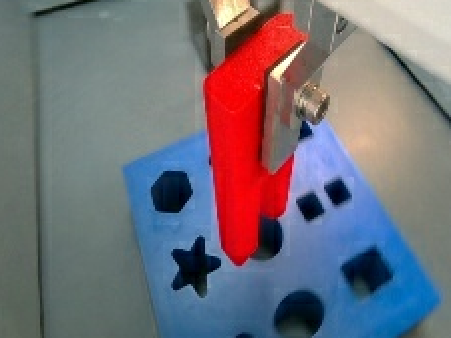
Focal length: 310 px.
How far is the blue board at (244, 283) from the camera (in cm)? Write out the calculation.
Real size ≈ 23.4 cm
Opposite edges: (153, 306), (405, 243)
Size in the image = √((405 − 153)² + (306 − 243)²) = 260 px
Depth = focal length × real size ÷ size in the image = 310 × 23.4 ÷ 260 = 27.9 cm
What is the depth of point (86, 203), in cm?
37.0
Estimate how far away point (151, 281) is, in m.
0.27
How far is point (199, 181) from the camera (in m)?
0.32
